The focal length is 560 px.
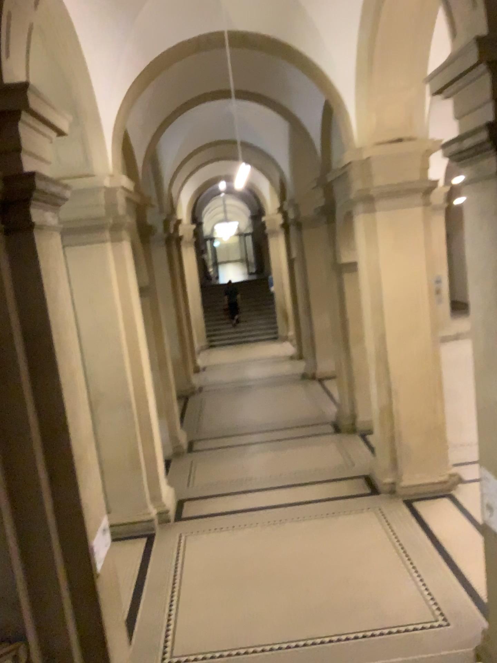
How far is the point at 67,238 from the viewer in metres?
3.93

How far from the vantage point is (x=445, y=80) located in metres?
3.82

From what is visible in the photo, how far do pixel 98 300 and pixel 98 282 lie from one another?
0.48 ft

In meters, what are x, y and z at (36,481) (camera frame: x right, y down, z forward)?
(-1.32, 0.94, 3.44)

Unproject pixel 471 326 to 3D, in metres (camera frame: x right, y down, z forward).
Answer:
(1.57, -0.02, 3.94)

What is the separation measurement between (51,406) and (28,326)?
537mm

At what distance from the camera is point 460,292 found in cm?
414

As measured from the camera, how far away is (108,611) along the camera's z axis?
3951mm

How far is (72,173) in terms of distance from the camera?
416 centimetres

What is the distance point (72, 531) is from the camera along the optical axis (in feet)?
12.2

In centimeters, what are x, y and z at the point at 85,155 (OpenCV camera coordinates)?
(-129, -137, 439)

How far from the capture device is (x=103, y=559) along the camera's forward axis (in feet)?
12.8

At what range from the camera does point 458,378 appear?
14.6 feet

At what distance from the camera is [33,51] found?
3.59 metres

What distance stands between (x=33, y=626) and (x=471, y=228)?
3912 millimetres

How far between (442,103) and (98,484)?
11.9ft
